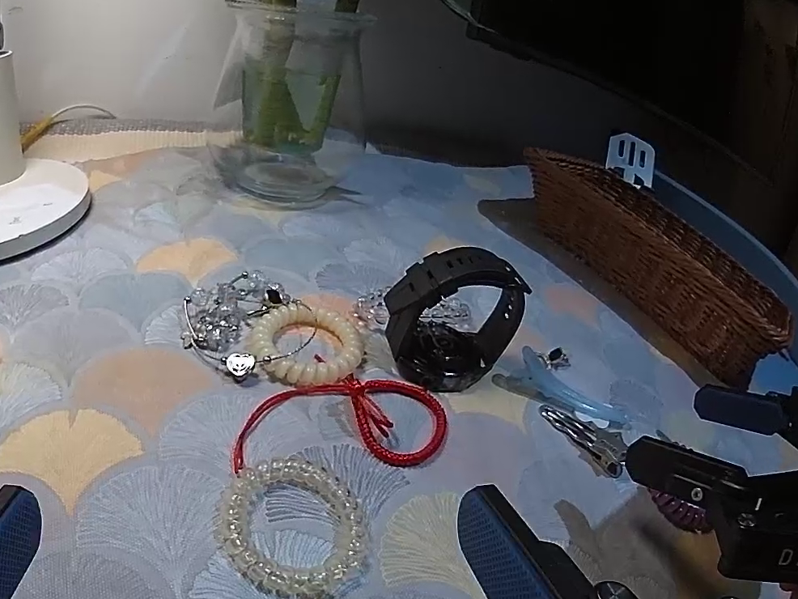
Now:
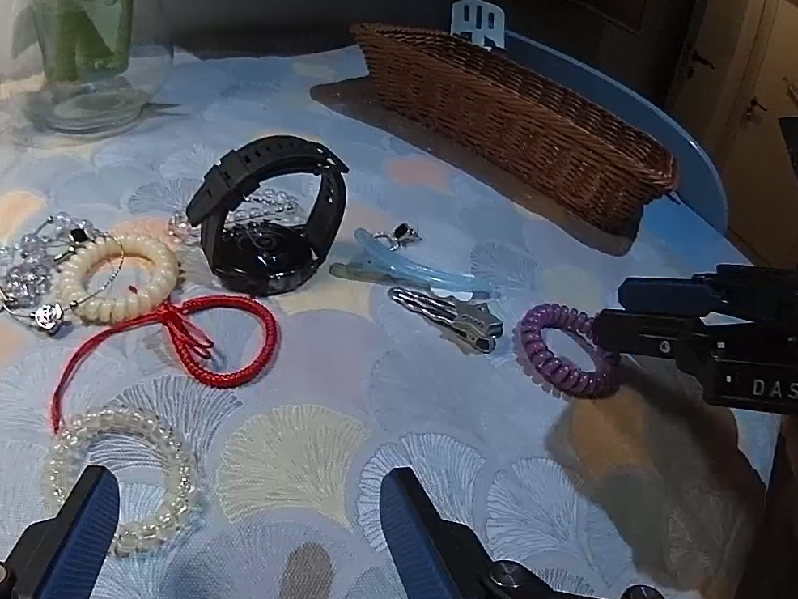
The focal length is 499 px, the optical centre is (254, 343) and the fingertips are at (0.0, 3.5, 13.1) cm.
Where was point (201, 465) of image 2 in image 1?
[369, 530]
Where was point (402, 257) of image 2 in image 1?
[555, 378]
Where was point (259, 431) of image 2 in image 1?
[422, 510]
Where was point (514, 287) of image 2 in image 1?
[643, 423]
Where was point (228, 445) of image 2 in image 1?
[394, 518]
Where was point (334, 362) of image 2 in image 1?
[490, 462]
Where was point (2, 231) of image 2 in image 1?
[192, 273]
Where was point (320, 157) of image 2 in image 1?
[509, 275]
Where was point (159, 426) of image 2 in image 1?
[338, 488]
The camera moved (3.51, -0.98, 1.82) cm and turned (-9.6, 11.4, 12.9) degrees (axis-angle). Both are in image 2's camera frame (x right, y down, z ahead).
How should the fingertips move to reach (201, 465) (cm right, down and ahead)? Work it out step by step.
Same point in image 1: (369, 530)
Lens distortion: too large to triangulate
Depth ≈ 16.4 cm
Right of the camera = (x − centre x) × depth / focal length = (201 − 254) × 16.4 / 499 = -1.7 cm
Down from the camera = (y − centre y) × depth / focal length = (465 − 343) × 16.4 / 499 = 4.0 cm
Offset = (right, down, depth) − fingertips = (-1.7, 4.0, 16.4) − (0.0, 3.5, 13.1) = (-1.7, 0.5, 3.3) cm
Would closing now pinch that exact spot? no
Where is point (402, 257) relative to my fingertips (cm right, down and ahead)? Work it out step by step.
Same point in image 1: (555, 378)
Lens distortion: too large to triangulate
Depth ≈ 23.4 cm
Right of the camera ≈ 7.3 cm
Down from the camera ≈ -4.2 cm
Offset = (right, down, depth) − fingertips = (7.3, -4.2, 23.4) − (0.0, 3.5, 13.1) = (7.3, -7.7, 10.3) cm
Would closing now pinch that exact spot? no
